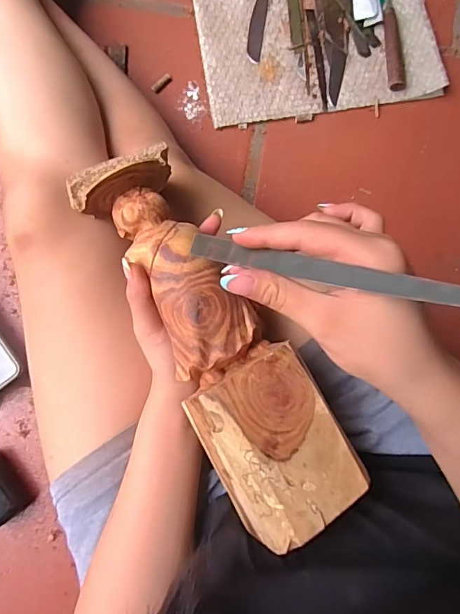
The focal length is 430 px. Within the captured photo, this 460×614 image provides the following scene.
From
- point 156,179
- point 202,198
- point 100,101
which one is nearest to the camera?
point 156,179

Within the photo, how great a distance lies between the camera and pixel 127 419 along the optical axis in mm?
360

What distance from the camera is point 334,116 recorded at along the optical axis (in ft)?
1.80

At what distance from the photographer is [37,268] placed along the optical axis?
1.181 ft

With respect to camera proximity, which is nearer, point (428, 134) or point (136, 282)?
point (136, 282)

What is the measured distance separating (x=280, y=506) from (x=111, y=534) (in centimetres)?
14.1

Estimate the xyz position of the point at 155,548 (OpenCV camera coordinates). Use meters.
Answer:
(-0.055, 0.176, 0.328)

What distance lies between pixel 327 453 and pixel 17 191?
0.33 metres

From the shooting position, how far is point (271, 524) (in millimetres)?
282

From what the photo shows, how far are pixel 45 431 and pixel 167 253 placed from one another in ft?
0.65

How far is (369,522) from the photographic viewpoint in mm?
313

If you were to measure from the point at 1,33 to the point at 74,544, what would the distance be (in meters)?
0.48

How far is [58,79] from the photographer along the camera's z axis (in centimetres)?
41.7

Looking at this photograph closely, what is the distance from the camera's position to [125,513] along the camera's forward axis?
337 millimetres

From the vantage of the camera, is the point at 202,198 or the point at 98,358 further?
the point at 202,198

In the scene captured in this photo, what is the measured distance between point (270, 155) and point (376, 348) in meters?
0.39

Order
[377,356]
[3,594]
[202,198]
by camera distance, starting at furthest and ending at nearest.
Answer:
[3,594] → [202,198] → [377,356]

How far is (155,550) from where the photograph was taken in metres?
0.33

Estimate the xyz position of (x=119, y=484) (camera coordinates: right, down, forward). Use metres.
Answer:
(-0.088, 0.141, 0.356)

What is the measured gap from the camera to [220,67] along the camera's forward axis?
556mm

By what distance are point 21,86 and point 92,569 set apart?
1.382 ft

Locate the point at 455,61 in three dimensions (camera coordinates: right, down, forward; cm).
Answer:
(30.9, -33.7, 56.3)

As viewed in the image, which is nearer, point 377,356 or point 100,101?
point 377,356
